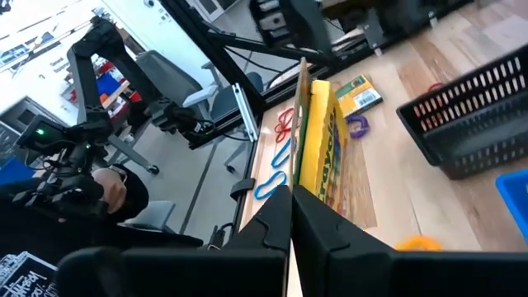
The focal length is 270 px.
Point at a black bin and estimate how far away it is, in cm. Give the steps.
Location: (464, 120)
Edge pixels: (461, 76), (503, 163)
Span in pixels = sqrt((503 - 461)^2 + (163 - 76)^2) = 97 px
Real span: about 11.2 cm
Depth = focal length * real span / span in pixels = 270 * 11.2 / 97 = 31.2 cm
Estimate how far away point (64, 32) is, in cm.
414.8
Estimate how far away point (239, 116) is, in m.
0.75
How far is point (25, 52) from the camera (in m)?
3.77
